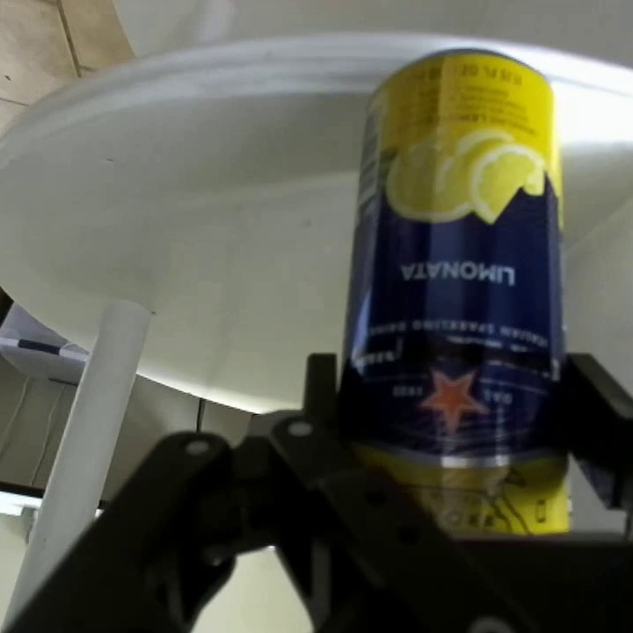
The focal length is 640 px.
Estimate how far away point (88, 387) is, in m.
0.400
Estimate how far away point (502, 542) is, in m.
0.095
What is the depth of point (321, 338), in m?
0.421
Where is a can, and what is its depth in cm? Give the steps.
Position in the image: (460, 237)
Edges: (348, 295), (561, 290)
Span in pixels = sqrt((561 - 348)^2 + (295 - 290)^2) = 213 px
Physical span ≈ 5.1 cm
Distance = focal length * physical span / span in pixels = 640 * 5.1 / 213 = 15.3 cm
